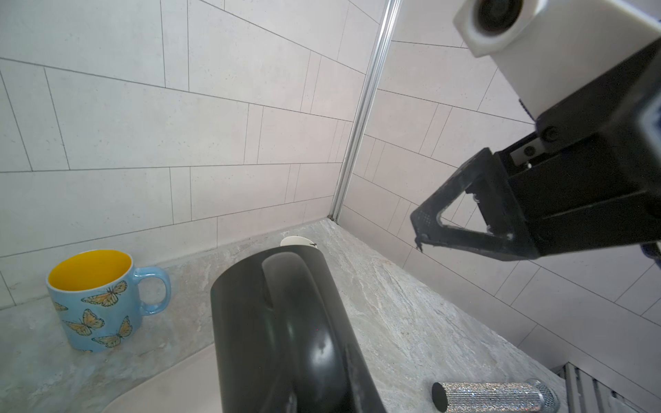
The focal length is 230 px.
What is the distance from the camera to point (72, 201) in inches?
14.82

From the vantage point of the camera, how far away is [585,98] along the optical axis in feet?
0.346

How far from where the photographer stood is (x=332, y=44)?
591 millimetres

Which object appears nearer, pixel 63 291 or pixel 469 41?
pixel 469 41

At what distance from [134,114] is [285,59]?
32.2 cm

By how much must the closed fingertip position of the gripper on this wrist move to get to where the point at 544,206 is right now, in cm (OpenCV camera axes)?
(13.5, -5.9, 4.2)

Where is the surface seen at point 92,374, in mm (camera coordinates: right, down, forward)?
(-309, 196, 311)

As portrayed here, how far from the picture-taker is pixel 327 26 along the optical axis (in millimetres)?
559

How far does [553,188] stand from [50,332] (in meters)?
0.601

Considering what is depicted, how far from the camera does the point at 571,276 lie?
0.516 metres

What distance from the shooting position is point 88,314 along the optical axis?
297 mm

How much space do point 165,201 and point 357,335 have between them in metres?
0.470

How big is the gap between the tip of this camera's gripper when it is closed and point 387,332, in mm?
454

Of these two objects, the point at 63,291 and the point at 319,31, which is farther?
the point at 319,31

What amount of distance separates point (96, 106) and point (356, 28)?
0.607m

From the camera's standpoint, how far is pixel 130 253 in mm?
472

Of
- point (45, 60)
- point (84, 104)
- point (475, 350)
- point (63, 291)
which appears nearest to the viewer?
point (63, 291)

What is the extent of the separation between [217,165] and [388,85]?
0.562m

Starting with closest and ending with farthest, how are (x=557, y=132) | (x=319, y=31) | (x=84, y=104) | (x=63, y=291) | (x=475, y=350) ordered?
(x=557, y=132) → (x=63, y=291) → (x=84, y=104) → (x=475, y=350) → (x=319, y=31)

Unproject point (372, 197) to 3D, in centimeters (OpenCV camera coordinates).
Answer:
(18.8, -7.3, 82.0)

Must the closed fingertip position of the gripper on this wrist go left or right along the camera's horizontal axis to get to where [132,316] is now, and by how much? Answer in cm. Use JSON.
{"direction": "left", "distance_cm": 28.2}

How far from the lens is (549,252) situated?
133 millimetres

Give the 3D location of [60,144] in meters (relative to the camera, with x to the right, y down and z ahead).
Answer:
(-0.383, -0.106, 0.340)

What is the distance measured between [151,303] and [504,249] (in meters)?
0.517

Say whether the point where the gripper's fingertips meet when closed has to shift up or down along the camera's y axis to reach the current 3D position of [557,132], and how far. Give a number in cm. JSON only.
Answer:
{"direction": "up", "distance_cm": 9.3}

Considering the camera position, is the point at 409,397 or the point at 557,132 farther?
the point at 409,397

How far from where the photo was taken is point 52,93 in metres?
0.314
